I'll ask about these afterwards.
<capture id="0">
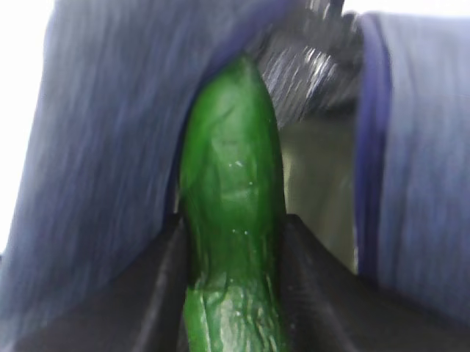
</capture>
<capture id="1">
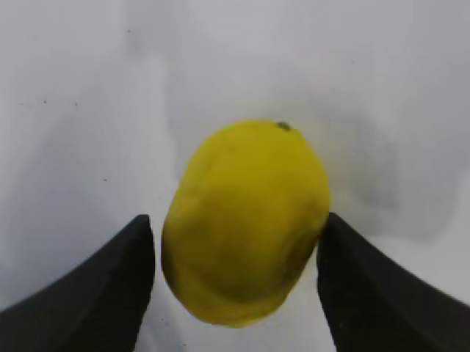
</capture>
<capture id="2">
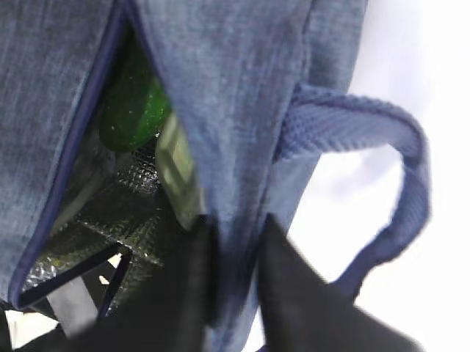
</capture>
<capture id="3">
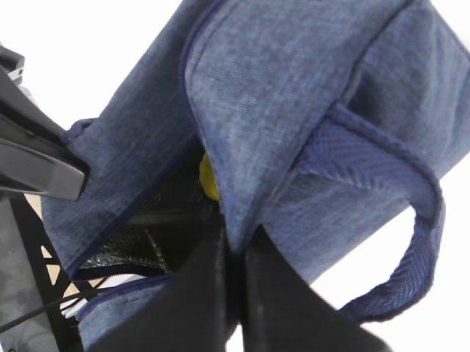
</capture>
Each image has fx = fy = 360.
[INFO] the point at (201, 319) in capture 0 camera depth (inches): 4
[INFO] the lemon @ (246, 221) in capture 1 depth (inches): 4
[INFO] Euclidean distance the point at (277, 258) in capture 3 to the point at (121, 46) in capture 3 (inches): 16
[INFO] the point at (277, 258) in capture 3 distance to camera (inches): 4
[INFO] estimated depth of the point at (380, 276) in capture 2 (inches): 9
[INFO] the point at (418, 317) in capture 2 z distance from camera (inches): 9
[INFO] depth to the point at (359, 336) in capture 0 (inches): 2
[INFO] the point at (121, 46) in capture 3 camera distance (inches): 17
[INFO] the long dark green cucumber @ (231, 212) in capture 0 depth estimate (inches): 4
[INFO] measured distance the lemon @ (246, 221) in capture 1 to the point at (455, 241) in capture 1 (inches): 3
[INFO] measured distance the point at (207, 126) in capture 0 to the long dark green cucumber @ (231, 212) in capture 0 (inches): 1
